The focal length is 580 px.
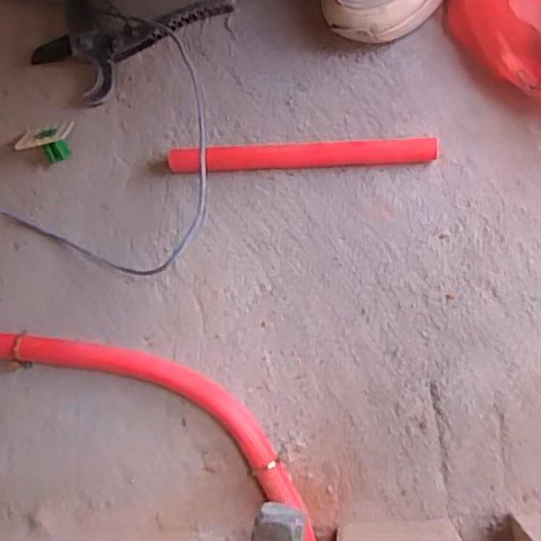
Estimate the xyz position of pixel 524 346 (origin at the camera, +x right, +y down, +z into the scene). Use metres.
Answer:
(0.215, 0.064, 0.473)

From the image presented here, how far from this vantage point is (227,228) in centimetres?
51.8

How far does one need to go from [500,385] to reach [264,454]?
0.200 m

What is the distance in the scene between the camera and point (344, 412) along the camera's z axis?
491 mm

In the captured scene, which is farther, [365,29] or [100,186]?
[100,186]

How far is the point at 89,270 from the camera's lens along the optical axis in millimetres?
529

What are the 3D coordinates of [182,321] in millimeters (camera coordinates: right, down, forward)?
(-72, 40, 516)

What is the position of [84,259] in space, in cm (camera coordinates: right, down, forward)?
(-15.7, -1.3, 52.9)

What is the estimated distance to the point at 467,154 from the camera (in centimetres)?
49.4

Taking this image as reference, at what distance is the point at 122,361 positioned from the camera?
518 millimetres

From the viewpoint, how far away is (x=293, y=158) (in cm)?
51.8

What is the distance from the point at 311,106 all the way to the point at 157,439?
1.022 feet

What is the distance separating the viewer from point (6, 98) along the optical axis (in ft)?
1.821

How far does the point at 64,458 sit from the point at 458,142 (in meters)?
0.425

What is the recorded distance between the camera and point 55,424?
0.523 metres

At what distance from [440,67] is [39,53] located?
0.368m

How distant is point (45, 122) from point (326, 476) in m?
0.393

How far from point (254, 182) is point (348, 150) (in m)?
0.089

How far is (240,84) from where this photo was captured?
527 millimetres
